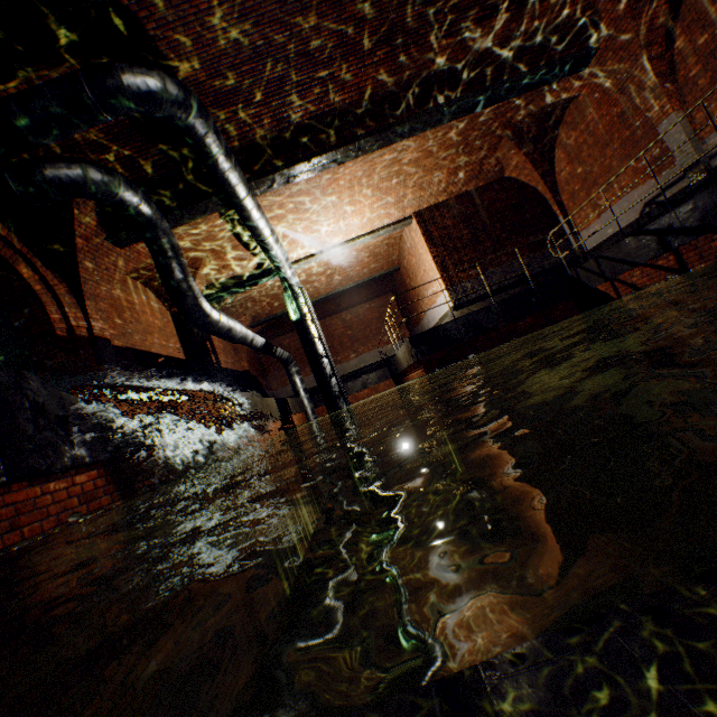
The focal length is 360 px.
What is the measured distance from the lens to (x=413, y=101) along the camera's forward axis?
26.0 ft

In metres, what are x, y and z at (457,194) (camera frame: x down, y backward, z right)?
(-6.00, -13.10, 3.62)

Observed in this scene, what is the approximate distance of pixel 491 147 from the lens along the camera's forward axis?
1148 cm

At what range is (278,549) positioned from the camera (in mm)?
7664

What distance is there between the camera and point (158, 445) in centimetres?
521

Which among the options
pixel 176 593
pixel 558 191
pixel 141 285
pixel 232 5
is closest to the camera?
pixel 176 593

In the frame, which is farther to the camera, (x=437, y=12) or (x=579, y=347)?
(x=579, y=347)

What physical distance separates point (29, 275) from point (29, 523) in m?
6.29

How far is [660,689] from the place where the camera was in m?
4.02

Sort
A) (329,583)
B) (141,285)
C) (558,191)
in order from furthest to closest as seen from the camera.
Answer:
(558,191) > (141,285) > (329,583)

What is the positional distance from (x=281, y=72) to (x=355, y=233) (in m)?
6.74

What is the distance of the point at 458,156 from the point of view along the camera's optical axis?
11.3 m

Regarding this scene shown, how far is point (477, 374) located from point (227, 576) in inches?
302

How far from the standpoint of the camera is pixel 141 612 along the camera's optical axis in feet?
12.0

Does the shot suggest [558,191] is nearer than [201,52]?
No

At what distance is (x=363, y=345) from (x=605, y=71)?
643 inches

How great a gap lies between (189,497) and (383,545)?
6.13m

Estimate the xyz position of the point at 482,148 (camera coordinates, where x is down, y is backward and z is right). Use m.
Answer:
(-6.65, -11.35, 3.92)

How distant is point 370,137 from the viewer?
8.16 metres

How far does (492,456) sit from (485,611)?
4.32 metres

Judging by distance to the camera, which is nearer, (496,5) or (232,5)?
(232,5)

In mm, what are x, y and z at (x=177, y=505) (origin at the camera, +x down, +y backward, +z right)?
(2145, -5219, -2634)

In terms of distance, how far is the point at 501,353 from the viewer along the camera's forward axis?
10242 millimetres
